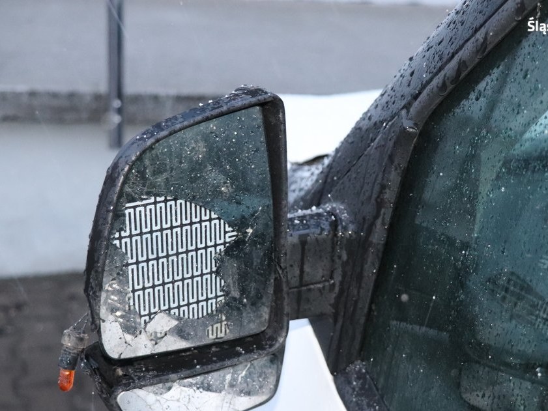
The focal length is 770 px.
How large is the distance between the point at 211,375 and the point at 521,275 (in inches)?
18.7

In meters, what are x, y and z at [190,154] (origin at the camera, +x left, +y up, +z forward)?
(0.11, 0.07, 1.07)

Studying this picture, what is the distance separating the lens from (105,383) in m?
1.11

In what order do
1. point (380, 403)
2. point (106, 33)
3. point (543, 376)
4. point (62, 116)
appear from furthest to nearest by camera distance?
point (106, 33) > point (62, 116) > point (380, 403) > point (543, 376)

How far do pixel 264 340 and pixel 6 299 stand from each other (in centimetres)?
335

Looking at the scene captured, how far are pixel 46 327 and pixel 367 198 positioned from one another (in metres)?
3.13

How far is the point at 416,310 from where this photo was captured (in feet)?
4.09

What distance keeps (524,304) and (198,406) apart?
508mm

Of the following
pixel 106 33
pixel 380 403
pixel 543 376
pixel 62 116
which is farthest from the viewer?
pixel 106 33

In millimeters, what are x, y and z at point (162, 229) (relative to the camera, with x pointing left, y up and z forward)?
(152, -33, 1051)

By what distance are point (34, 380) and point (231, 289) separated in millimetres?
2783

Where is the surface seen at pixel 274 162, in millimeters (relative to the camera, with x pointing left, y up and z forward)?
(0, 64, 1145)

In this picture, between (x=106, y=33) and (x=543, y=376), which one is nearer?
(x=543, y=376)

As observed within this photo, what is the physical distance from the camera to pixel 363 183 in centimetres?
130

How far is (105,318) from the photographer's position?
106 cm

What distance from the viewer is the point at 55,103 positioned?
3.92m

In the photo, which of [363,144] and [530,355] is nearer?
[530,355]

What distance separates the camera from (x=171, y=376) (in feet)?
3.67

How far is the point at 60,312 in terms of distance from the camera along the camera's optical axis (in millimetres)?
4151

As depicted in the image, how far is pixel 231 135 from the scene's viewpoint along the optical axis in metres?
1.10

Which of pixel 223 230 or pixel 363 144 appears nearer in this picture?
pixel 223 230

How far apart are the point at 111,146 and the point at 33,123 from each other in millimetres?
408

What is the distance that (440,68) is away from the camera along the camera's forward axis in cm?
116
